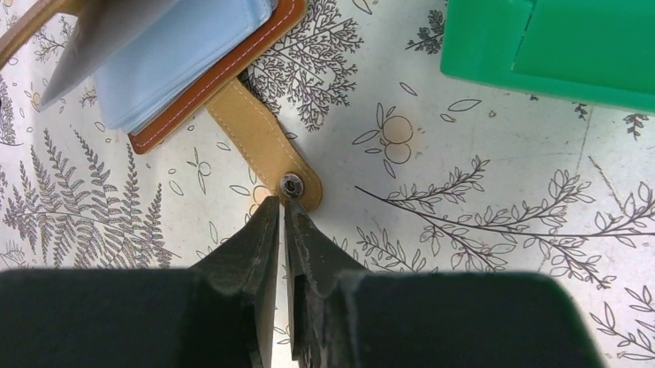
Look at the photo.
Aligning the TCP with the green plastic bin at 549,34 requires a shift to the right.
